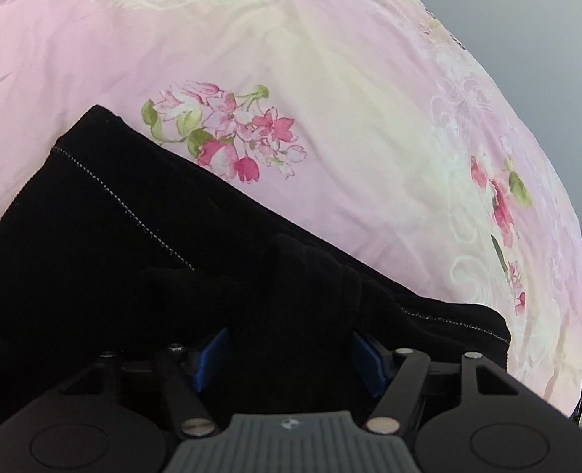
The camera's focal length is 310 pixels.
[request] How do the sheet at (337, 83) and the pants at (168, 239) compare, which is closer to the camera?
[reply] the pants
[request] Hey, which is nearer the camera, the spot at pixel (440, 298) or the spot at pixel (483, 203)?
[reply] the spot at pixel (440, 298)
[request] Checking: how far is the spot at pixel (398, 180) from my camera right now?
[reply] approx. 26.4 cm
[request] Find the distance between the spot at pixel (388, 42) and the camera.
[reply] approx. 33.7 cm
[request] Could you check if the spot at pixel (517, 44) is closer to the camera than 40 cm?
[reply] nope
